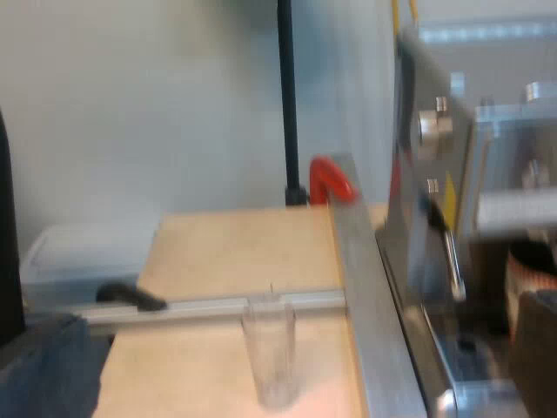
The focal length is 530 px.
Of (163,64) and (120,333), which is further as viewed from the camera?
(163,64)

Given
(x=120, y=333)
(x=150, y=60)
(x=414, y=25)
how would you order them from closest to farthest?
1. (x=414, y=25)
2. (x=120, y=333)
3. (x=150, y=60)

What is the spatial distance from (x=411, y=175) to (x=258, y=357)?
224 millimetres

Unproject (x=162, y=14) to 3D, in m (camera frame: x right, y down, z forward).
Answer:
(-0.252, -0.425, 1.087)

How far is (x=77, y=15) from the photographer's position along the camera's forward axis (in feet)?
3.618

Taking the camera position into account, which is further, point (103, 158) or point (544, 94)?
point (103, 158)

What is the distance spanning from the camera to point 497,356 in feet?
1.673

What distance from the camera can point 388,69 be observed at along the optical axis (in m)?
1.120

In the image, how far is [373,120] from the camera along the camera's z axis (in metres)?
1.184

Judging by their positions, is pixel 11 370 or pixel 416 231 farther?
pixel 416 231

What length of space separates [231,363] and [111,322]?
160 mm

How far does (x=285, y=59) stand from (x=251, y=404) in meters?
0.566

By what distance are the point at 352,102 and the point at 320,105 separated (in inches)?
2.73

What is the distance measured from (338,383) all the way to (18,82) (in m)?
1.034

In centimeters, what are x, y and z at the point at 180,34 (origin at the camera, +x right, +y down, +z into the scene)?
(-21.9, -39.1, 110.7)

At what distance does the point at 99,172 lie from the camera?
51.57 inches

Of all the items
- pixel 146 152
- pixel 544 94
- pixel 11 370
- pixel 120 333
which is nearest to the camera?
pixel 11 370

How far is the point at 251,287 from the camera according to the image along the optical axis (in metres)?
0.703

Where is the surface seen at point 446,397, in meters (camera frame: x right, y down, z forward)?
(0.143, 0.157, 0.475)

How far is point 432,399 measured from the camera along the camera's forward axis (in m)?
0.478

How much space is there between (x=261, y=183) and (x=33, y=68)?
564mm

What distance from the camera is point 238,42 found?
1.106 m

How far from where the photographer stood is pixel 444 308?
0.570 m
